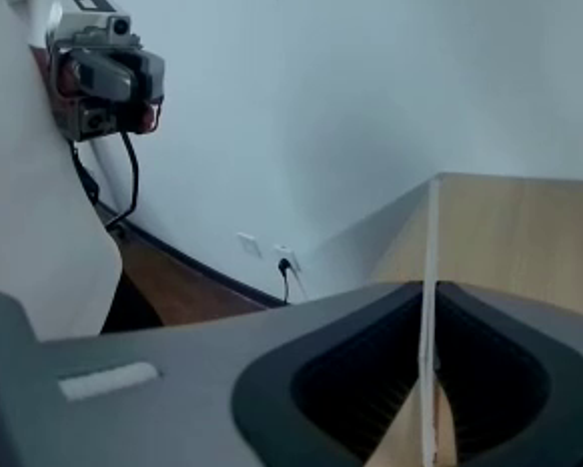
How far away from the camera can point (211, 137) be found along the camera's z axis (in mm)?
958

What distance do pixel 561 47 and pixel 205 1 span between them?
803 mm

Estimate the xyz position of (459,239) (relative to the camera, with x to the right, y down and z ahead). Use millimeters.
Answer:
(222, 19, 377)

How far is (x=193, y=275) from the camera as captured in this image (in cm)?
190.7

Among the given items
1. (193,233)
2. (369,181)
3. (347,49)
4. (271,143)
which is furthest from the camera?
(193,233)

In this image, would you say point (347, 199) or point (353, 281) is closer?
point (347, 199)

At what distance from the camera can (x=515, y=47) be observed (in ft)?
0.95

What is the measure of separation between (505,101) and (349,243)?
0.55m

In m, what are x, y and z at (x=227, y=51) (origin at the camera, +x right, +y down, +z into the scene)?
(-0.188, -0.425, 0.701)

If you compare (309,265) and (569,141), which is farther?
(309,265)

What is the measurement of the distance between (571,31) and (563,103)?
0.11m

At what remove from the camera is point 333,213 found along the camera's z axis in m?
0.79

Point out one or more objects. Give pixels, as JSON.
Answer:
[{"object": "card", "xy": [427, 271]}]

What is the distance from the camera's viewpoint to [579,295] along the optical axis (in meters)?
0.23

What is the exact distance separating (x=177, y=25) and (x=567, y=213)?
103.6 centimetres

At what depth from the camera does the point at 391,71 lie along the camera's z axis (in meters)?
0.45

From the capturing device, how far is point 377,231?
724 mm

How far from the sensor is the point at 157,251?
2.20m
